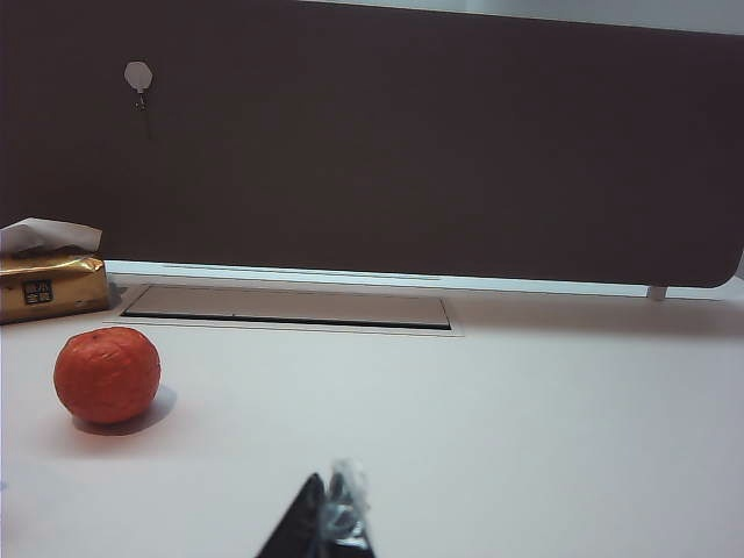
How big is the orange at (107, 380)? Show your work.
Physical span ≈ 6.8 cm
Endpoints: (101, 329), (113, 422)
Span in the image = √((113 - 101)² + (422 - 329)²) = 94 px
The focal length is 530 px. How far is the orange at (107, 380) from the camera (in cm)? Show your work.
Distance from the camera = focal length · physical span / span in the image = 530 · 6.8 / 94 = 38.3 cm
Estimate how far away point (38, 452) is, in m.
0.37
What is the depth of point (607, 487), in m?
0.37
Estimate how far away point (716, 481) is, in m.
0.39
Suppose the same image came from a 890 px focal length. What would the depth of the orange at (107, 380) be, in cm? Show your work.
Distance from the camera = focal length · physical span / span in the image = 890 · 6.8 / 94 = 64.4 cm
